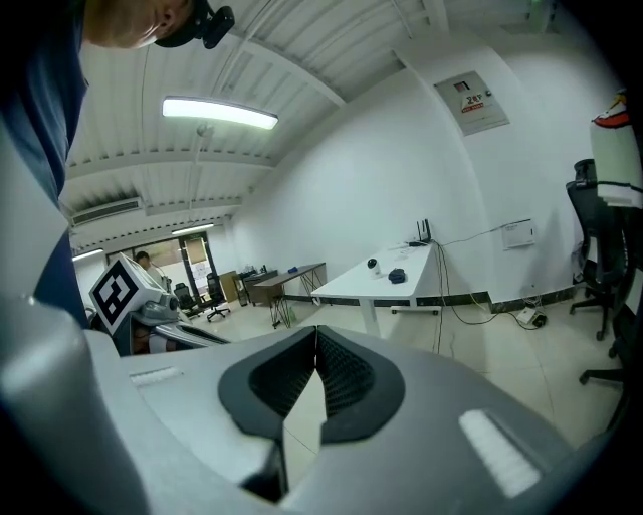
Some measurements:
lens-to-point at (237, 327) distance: 2.45 m
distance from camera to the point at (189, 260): 3.95 m
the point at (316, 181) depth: 2.08 m
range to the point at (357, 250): 1.95 m
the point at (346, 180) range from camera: 1.79 m
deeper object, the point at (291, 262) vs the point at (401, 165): The point at (291, 262)
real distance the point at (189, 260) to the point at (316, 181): 4.64 m
